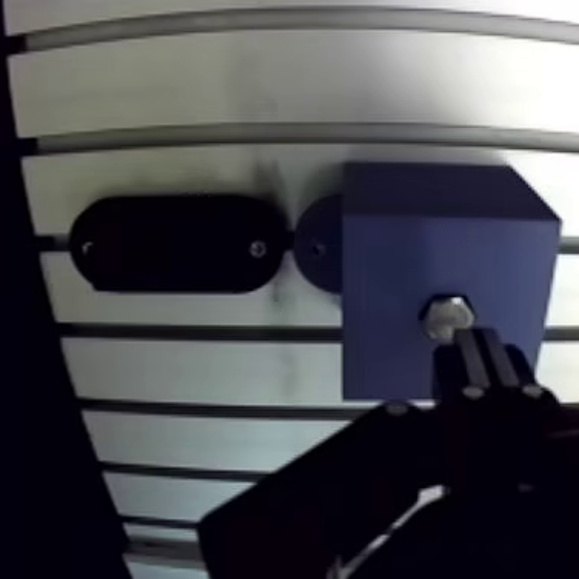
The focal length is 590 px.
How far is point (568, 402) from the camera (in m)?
0.316
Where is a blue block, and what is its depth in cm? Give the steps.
Position in the image: (451, 230)
Edges: (344, 281), (550, 281)
Apparent size = 550 - 344 = 206 px
Actual size ≈ 7.2 cm
Depth = focal length * actual size / apparent size = 590 * 7.2 / 206 = 20.6 cm
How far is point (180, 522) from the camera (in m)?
0.360
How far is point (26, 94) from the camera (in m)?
0.228
